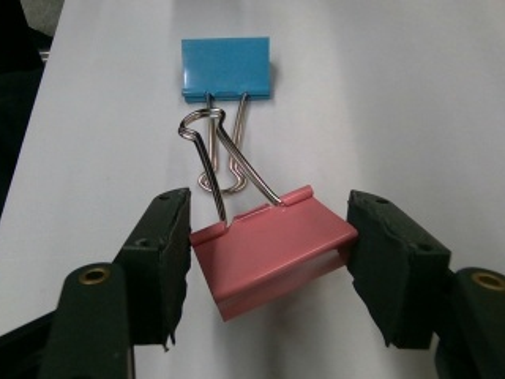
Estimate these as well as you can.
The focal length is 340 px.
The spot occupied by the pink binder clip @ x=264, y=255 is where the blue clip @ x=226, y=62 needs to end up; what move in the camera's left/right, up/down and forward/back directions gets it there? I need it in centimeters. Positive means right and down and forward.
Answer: +1.0, +7.3, -8.1
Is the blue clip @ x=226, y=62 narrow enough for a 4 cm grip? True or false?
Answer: true
